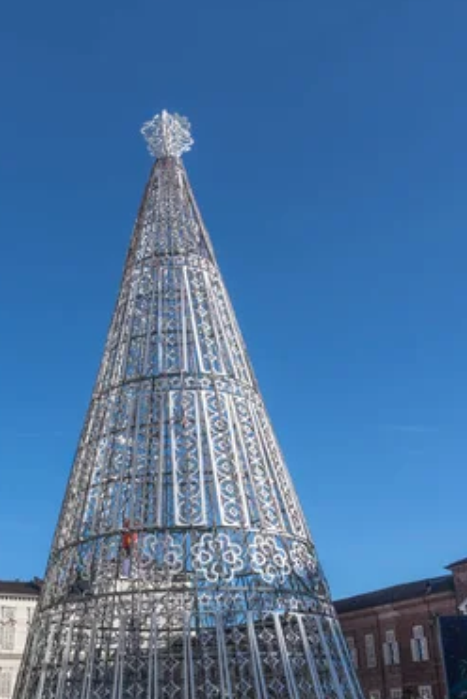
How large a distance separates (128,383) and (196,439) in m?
2.14

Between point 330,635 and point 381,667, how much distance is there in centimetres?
5337

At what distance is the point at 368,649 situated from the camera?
215 feet

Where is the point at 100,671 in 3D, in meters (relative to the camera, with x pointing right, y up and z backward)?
(-2.59, -6.29, -14.92)

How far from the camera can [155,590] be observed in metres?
14.2

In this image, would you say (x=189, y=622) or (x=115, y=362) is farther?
(x=115, y=362)

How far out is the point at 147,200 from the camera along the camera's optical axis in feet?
67.2

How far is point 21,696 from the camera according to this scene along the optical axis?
47.9 feet

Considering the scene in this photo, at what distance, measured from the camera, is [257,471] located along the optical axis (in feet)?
51.7

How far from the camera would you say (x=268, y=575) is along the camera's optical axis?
14434 mm

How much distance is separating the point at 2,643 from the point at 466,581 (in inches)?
1419

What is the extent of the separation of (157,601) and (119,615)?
30.3 inches

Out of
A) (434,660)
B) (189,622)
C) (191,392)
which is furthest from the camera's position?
(434,660)

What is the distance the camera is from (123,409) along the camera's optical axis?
16694mm

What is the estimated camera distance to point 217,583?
46.3 feet

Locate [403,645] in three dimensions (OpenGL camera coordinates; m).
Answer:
(13.45, -23.36, -61.90)

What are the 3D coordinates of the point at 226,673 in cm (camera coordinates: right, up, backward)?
(-11, -561, -1335)

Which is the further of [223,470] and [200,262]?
[200,262]

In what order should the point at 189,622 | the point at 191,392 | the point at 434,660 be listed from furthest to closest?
the point at 434,660 → the point at 191,392 → the point at 189,622

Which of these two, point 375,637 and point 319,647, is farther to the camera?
point 375,637

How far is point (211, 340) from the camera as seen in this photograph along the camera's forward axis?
57.4 feet

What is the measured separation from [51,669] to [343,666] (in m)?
5.55

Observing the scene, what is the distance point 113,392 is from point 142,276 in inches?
125
